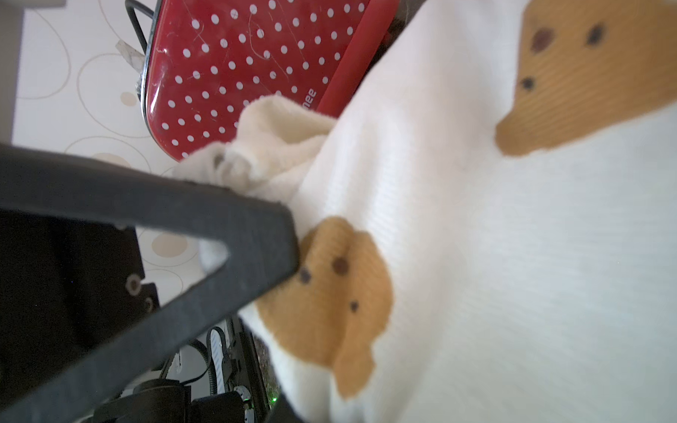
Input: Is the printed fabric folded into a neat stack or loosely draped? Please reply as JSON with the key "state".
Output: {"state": "loosely draped"}
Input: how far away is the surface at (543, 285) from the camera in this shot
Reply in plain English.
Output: Along the camera's viewing axis, the surface at (543, 285) is 53 mm out.
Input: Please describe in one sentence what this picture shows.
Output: The picture shows a close view of pale fabric printed with brown animal faces, with a dark gripper at the left and a red object with white dots behind.
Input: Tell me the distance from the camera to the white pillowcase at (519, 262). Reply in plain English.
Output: From the viewpoint of this photo, the white pillowcase at (519, 262) is 55 mm away.
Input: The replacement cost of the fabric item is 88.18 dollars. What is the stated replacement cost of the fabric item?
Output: The stated replacement cost is 88.18 dollars.
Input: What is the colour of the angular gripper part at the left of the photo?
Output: Dark grey
